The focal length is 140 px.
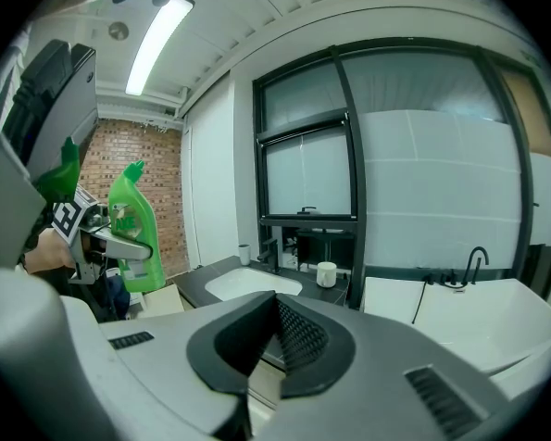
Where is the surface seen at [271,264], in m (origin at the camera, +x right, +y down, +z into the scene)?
(-0.021, 0.243, 0.748)

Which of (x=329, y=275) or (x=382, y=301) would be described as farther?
(x=382, y=301)

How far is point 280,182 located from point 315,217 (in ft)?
1.60

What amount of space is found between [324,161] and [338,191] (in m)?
0.27

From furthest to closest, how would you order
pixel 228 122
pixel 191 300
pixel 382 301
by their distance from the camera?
pixel 228 122 > pixel 382 301 > pixel 191 300

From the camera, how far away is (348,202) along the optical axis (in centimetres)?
99.6

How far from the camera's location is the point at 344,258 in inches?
43.59

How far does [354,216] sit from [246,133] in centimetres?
123.1

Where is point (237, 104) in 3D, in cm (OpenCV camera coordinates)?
(-37.1, -113.2, 111.0)

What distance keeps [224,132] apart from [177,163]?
1209 mm

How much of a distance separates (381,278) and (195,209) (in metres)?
2.06

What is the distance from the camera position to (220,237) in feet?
4.51

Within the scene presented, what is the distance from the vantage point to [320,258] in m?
1.23

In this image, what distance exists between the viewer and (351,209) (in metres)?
0.97

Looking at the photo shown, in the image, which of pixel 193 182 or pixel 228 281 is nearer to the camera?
pixel 228 281

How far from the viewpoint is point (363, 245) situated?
911mm

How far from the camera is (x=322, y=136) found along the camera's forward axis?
1033 millimetres

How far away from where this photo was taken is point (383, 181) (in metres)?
0.85

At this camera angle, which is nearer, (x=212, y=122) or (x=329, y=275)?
(x=329, y=275)

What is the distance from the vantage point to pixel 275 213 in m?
1.39

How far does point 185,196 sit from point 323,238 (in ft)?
6.32

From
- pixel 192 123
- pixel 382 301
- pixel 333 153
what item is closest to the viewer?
pixel 382 301

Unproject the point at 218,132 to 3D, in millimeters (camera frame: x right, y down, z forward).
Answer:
(-588, -908, 1240)
